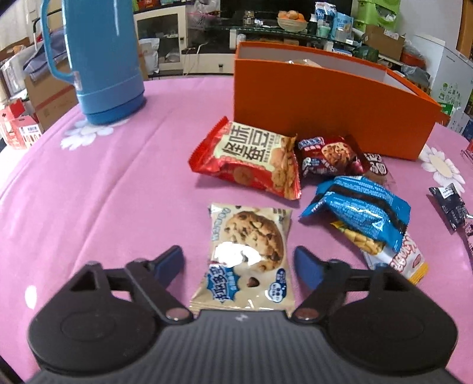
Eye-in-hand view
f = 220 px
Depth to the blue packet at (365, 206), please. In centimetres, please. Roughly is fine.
That's 15 cm.
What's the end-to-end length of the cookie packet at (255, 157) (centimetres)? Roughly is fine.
10 cm.
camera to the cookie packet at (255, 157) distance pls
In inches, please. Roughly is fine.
It's 8 in away.
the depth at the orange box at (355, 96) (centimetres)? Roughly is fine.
Estimated at 20 cm.
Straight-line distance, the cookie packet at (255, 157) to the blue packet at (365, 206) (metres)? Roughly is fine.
Just about 0.10 m.
